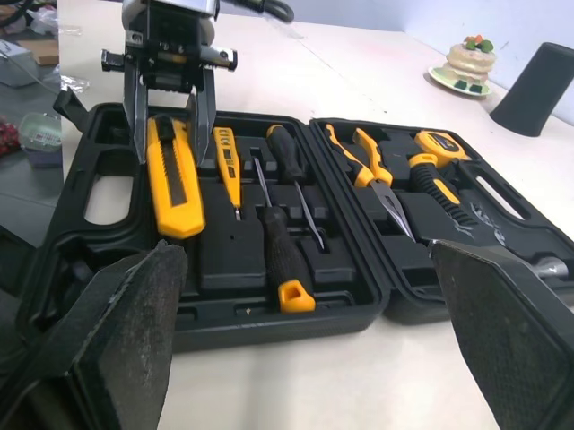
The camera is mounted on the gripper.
Please tell me the depth of the spot at pixel 297,48 as seen from the camera.
A. 41.2 cm B. 64.8 cm
B.
Which is the closer of the two, the spot at pixel 436,131 or the spot at pixel 333,261?
A. the spot at pixel 436,131 B. the spot at pixel 333,261
B.
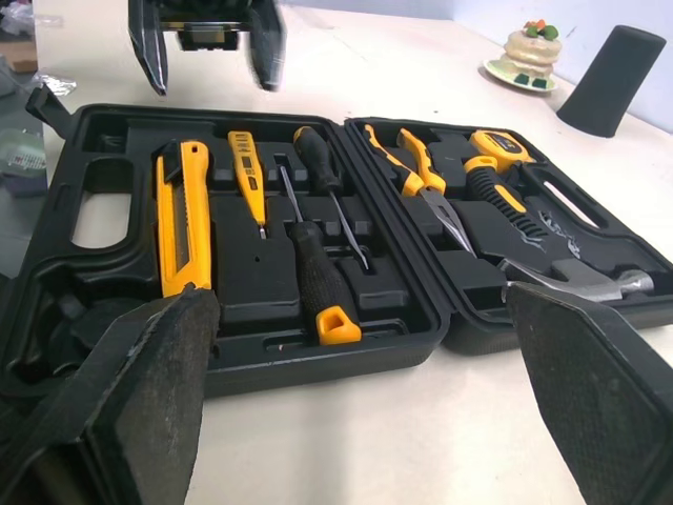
Please tell me the depth of the spot at pixel 573,138 as seen from the camera.
A. 118.9 cm B. 80.0 cm C. 53.8 cm D. 36.2 cm
C.
Which is the closer of the two, the spot at pixel 201,347 or the spot at pixel 329,271?
A. the spot at pixel 329,271 B. the spot at pixel 201,347
B.
